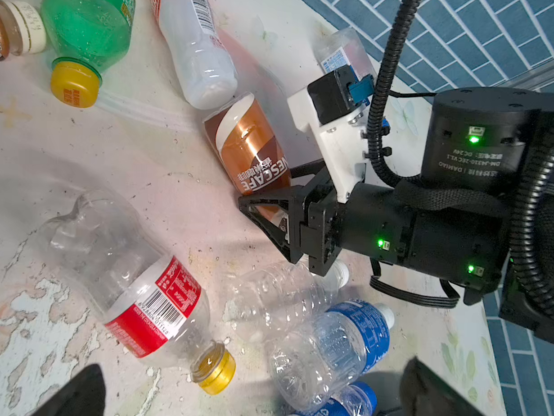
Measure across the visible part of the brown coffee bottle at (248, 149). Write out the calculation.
Actual size ≈ 5.5 cm
Endpoints: (221, 164), (275, 135)
Size in pixels = √((275 − 221)² + (164 − 135)²) = 61 px
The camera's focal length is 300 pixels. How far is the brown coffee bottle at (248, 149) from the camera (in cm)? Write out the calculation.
Depth = focal length × actual size ÷ size in pixels = 300 × 5.5 ÷ 61 = 27.0 cm
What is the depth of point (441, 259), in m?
0.19
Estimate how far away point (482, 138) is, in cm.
15.3
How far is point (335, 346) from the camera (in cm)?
31.5
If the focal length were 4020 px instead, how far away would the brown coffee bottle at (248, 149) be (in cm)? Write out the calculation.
Depth = focal length × actual size ÷ size in pixels = 4020 × 5.5 ÷ 61 = 362.5 cm
